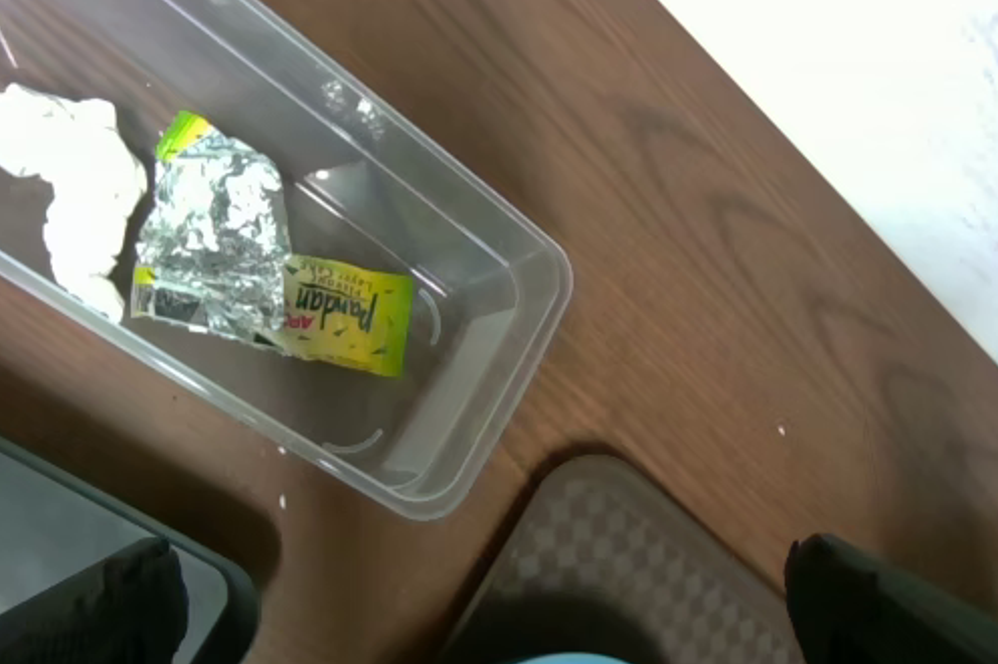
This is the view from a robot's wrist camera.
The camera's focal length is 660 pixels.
> Which side of the image, left or right, is nearer to the silver wrapper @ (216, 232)?
left
> To blur out the silver wrapper for privacy, which half of the image can stay sharp, left or right?
right
